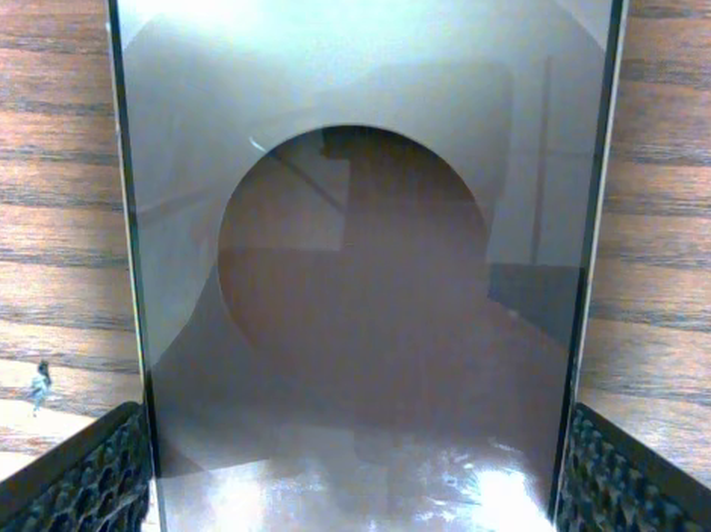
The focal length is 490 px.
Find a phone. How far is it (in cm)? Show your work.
Position in the image: (365, 126)
Edge pixels: (130, 259), (592, 259)
Size in pixels = 592 - 130 = 462 px
True size ~ 8.2 cm
Depth = focal length * true size / size in pixels = 490 * 8.2 / 462 = 8.7 cm
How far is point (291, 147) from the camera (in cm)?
8.1
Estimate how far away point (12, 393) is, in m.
0.101
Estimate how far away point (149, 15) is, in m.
0.076
